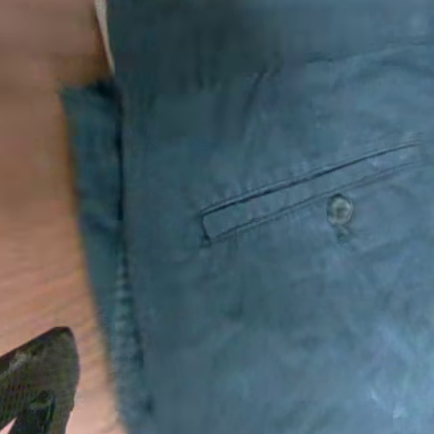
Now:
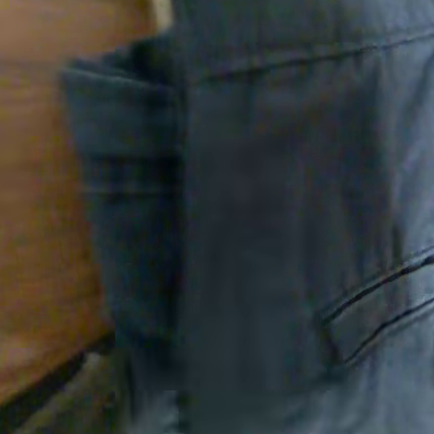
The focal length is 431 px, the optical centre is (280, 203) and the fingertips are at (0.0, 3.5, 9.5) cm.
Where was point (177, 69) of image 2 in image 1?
[116, 93]
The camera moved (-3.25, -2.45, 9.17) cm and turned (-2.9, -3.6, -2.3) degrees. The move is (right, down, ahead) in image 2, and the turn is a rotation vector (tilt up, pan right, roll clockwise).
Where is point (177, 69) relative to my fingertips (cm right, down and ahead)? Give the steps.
Match in image 1: (116, 93)
Lens distortion: too large to triangulate
Depth by eye ≈ 9.3 cm
Right of the camera = (x − centre x) × depth / focal length = (177 − 280) × 9.3 / 431 = -2.2 cm
Down from the camera = (y − centre y) × depth / focal length = (69 − 203) × 9.3 / 431 = -2.9 cm
Offset = (right, down, depth) − fingertips = (-2.2, -2.9, 9.3) − (0.0, 3.5, 9.5) = (-2.2, -6.4, -0.2) cm
Is that point where the fingertips would close? no
